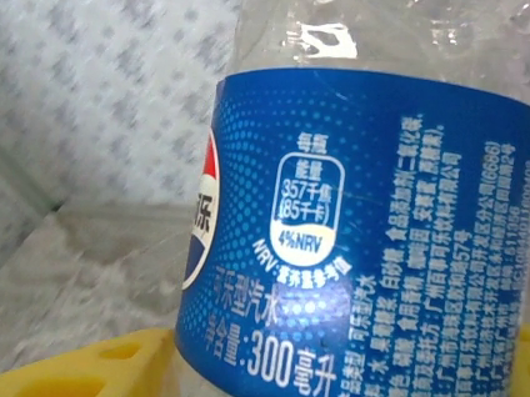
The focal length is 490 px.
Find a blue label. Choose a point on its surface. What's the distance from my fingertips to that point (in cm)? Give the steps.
Where the fingertips would meet: pixel (307, 344), depth ≈ 9.3 cm
Blue label: pixel (356, 272), depth ≈ 5.4 cm
Ahead = object depth − fingertip depth = 5.4 − 9.3 = -3.9 cm
Right of the fingertips ≈ 0.5 cm
Down from the fingertips ≈ -2.3 cm
Straight-line distance = √(ahead² + right² + down²) = √((-3.9)² + 0.5² + (-2.3)²) = 4.6 cm
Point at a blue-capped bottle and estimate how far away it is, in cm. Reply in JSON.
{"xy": [413, 31], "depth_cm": 5.9}
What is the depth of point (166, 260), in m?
0.638
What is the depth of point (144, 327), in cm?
56.7
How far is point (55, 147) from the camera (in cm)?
73.8
